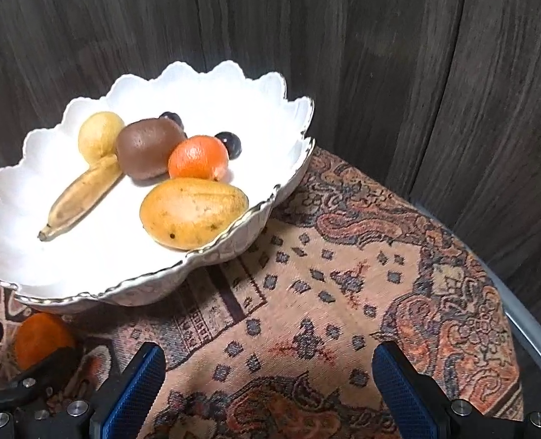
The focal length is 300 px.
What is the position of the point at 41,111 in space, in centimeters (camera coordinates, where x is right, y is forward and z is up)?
(-34.4, 34.8, 18.0)

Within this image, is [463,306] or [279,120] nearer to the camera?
[463,306]

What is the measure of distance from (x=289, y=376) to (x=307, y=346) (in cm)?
2.0

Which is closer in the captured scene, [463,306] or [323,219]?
[463,306]

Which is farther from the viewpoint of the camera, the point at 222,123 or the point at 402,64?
the point at 222,123

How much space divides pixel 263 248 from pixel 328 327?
0.231 ft

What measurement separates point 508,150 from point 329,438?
9.54 inches

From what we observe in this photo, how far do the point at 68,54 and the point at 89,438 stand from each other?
0.478 metres

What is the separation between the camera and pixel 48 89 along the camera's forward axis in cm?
33.6

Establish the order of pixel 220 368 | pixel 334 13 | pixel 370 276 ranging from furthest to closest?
pixel 334 13 > pixel 370 276 > pixel 220 368

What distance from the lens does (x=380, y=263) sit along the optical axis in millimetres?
199

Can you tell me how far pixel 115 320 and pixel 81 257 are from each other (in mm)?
67

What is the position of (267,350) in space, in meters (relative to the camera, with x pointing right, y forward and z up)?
(-0.002, 0.162, -0.074)

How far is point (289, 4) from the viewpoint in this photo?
30.2 centimetres

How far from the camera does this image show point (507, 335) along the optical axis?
6.18 inches

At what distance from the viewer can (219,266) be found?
0.665 ft

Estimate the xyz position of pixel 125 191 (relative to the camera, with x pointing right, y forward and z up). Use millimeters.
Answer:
(-131, 254, 28)

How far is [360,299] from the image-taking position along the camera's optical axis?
18.1 cm

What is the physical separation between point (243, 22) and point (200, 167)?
1.072 ft

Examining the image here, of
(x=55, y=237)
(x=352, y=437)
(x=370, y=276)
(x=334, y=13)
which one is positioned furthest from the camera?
(x=334, y=13)

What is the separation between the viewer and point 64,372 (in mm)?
126

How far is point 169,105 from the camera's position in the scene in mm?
307

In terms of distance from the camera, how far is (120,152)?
0.234m
